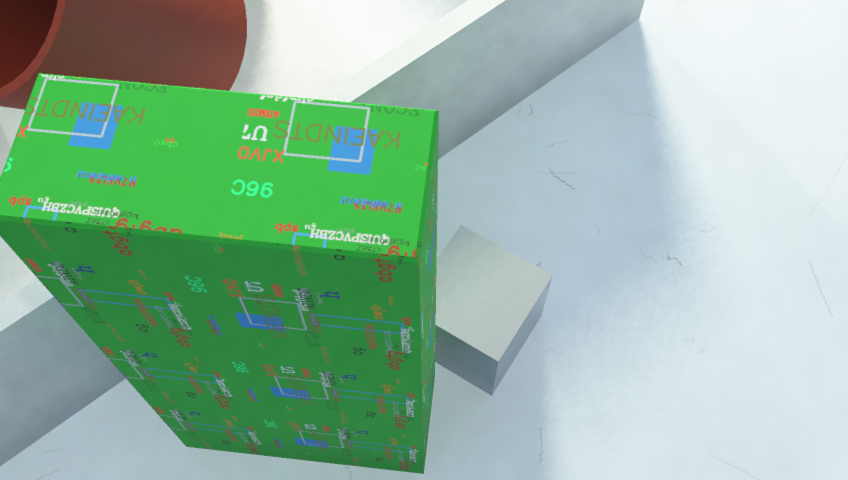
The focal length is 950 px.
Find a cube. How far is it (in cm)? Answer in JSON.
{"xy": [484, 307], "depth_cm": 32.0}
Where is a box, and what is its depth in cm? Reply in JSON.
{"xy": [241, 258], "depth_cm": 18.6}
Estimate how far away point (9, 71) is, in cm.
31.4
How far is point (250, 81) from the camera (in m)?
0.404
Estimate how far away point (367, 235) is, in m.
0.180
